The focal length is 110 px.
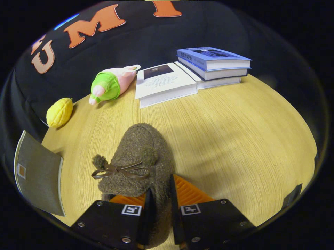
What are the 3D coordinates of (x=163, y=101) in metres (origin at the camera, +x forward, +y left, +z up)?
(0.299, 0.009, 0.071)

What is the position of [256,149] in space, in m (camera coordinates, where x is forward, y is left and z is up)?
(0.154, -0.161, -0.048)

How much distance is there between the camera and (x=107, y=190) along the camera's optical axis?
9.1 centimetres

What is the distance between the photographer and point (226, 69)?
0.23 meters

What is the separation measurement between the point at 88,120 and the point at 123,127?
0.616 feet

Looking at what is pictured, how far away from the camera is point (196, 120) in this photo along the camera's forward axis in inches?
9.16

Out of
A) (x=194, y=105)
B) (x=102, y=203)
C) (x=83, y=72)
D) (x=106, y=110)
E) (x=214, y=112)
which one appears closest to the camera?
(x=102, y=203)

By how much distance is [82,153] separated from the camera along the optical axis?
9.57 inches

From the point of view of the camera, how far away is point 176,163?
0.18 meters

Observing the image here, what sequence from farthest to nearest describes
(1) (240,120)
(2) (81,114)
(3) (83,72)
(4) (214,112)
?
1. (3) (83,72)
2. (2) (81,114)
3. (4) (214,112)
4. (1) (240,120)

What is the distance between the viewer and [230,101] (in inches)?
9.89

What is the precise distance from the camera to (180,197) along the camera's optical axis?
84 millimetres

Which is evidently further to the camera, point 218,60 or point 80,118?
point 80,118

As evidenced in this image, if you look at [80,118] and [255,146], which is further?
[80,118]

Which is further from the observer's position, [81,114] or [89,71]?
[89,71]

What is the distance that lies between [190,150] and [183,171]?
0.04 metres

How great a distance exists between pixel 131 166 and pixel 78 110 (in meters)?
0.51

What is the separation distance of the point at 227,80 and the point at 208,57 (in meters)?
0.10

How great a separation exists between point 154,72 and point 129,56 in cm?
28.0

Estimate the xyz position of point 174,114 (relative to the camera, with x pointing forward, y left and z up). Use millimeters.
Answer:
(261, -16, 28)

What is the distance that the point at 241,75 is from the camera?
0.26 meters

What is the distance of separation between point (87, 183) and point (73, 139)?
0.21 meters

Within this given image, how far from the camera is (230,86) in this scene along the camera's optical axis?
290 mm
